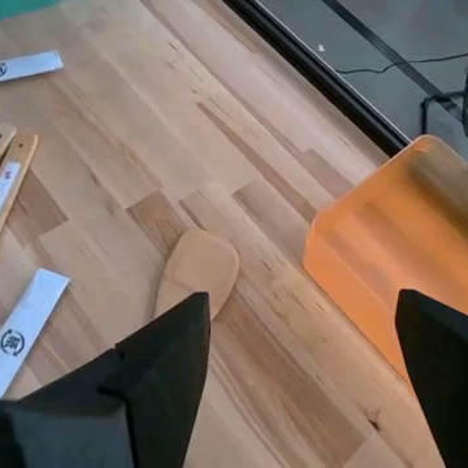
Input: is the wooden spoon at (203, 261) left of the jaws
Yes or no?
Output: Yes.
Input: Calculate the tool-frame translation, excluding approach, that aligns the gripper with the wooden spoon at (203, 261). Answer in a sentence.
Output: To line the gripper up with the wooden spoon at (203, 261) in its own frame, it should move 7.3 cm to the left and 10.3 cm down.
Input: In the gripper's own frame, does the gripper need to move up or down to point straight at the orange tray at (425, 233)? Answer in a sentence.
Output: To aim directly at the orange tray at (425, 233), the end effector must shift, in its own frame, down.
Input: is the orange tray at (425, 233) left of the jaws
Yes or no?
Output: No.
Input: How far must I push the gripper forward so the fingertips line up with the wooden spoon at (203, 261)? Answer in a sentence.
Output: Depth-wise, along the approach, the wooden spoon at (203, 261) lies in front of the fingers by 25.4 cm.
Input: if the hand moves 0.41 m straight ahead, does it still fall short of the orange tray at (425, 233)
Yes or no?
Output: No.
